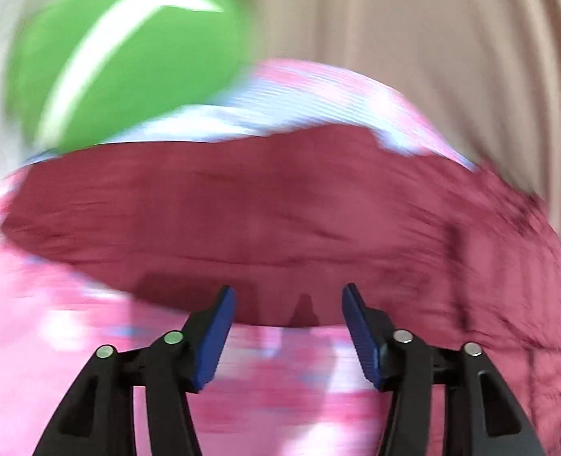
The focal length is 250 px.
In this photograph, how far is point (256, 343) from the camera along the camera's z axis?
0.172m

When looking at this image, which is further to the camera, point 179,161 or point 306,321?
point 179,161

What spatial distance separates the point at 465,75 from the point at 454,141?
121 millimetres

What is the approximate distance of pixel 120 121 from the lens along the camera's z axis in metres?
0.229

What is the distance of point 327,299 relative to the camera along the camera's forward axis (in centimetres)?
18.4

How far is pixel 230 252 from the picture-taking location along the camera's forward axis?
0.634 feet

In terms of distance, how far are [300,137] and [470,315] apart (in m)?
0.248

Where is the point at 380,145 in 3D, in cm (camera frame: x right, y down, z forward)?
(9.9, -8.2, 22.6)

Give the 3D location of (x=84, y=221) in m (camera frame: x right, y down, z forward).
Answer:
(-0.181, -0.005, 0.179)

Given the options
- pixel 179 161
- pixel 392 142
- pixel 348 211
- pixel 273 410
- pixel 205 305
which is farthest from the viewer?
pixel 392 142

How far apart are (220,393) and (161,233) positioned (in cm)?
13.4

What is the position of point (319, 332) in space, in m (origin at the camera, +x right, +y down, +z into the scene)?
(0.030, 0.083, 0.184)

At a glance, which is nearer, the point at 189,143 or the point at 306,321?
the point at 306,321

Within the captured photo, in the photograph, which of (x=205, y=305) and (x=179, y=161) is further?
(x=179, y=161)

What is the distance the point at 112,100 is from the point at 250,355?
298 millimetres

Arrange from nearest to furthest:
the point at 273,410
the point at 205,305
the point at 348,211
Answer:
the point at 273,410 → the point at 205,305 → the point at 348,211

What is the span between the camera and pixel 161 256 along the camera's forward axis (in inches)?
7.26

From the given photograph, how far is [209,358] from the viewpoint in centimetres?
7.5

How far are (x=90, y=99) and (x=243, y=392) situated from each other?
1.066 ft

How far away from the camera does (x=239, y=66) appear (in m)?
0.297

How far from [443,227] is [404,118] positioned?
0.551 ft

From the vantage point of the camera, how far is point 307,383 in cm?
15.6

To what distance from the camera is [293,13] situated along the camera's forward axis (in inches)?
10.39
